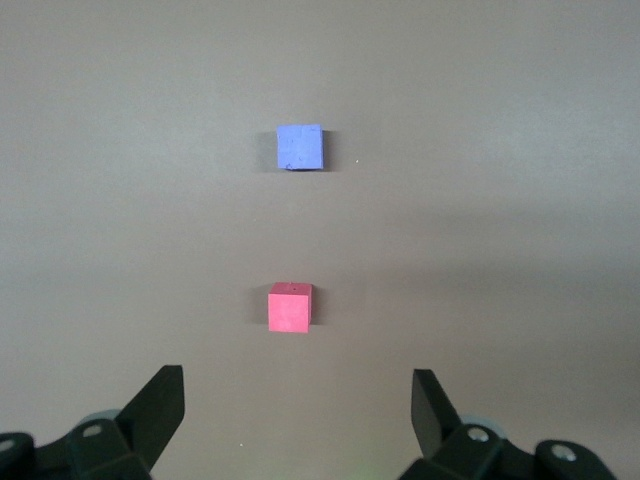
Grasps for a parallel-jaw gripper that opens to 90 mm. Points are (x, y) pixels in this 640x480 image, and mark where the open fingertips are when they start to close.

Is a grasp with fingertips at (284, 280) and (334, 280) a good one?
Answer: No

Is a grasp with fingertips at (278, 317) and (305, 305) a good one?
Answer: No

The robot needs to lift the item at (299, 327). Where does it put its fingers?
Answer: [[265, 304], [316, 307]]

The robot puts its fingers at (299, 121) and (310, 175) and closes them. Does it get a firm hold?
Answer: Yes

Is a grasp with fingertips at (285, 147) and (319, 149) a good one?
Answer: No

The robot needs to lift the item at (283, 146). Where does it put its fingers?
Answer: [[274, 149], [330, 148]]

